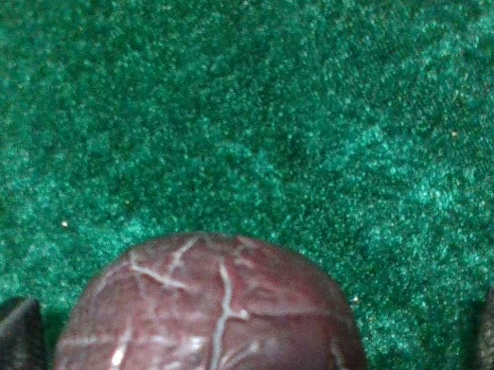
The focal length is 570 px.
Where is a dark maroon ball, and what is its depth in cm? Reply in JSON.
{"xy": [200, 323], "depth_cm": 8.2}
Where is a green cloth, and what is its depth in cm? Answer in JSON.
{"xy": [341, 114], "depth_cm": 12.6}
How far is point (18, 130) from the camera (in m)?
0.128
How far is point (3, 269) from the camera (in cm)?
13.3
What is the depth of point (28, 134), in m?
0.128
